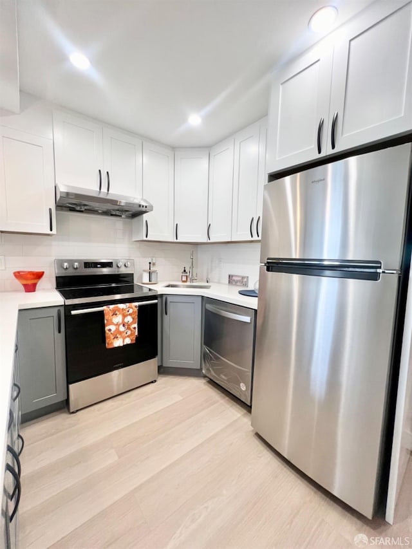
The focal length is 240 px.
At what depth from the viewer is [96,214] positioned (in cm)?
242

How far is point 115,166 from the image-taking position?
7.39ft

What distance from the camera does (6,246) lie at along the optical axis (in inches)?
78.4

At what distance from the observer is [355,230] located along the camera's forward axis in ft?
3.55

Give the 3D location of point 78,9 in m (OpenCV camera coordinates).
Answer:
(-0.63, -1.31, 1.18)

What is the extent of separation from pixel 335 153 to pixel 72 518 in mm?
2262

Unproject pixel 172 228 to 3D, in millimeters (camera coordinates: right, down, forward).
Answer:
(-377, -510, 2654)

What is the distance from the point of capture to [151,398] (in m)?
2.08

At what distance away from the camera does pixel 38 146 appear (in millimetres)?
1876

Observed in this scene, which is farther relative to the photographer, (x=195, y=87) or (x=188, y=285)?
(x=188, y=285)

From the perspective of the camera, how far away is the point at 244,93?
1731 mm

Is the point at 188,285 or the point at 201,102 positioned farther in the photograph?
the point at 188,285

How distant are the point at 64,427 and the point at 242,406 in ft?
4.45

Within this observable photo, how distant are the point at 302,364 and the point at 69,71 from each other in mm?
2343

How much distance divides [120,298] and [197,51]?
5.76 feet

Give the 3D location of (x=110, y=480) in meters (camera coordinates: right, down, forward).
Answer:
(-0.54, 1.16, 1.34)

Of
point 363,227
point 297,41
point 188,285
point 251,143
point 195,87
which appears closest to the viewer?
point 363,227

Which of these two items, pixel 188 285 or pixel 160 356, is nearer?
pixel 160 356

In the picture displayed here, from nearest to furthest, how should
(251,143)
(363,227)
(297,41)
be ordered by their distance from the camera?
(363,227)
(297,41)
(251,143)

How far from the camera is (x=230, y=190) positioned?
2354mm

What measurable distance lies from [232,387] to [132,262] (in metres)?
1.64

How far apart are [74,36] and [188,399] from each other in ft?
8.50

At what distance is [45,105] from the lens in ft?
6.18
